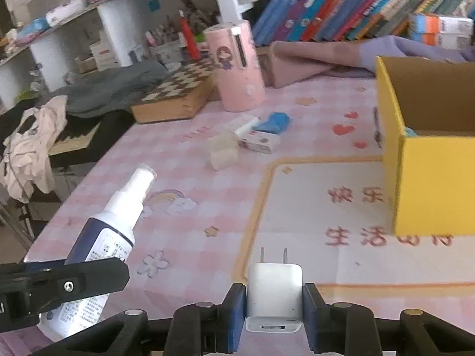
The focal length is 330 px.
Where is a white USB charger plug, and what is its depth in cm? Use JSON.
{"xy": [274, 294], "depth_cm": 13.4}
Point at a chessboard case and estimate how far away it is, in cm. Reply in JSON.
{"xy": [173, 96], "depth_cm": 59.0}
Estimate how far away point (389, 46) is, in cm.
57.1
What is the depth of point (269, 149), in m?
0.454
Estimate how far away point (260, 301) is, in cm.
13.2
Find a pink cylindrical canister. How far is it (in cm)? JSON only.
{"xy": [234, 67], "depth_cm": 52.0}
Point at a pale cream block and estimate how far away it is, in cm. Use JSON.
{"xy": [222, 149], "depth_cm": 44.0}
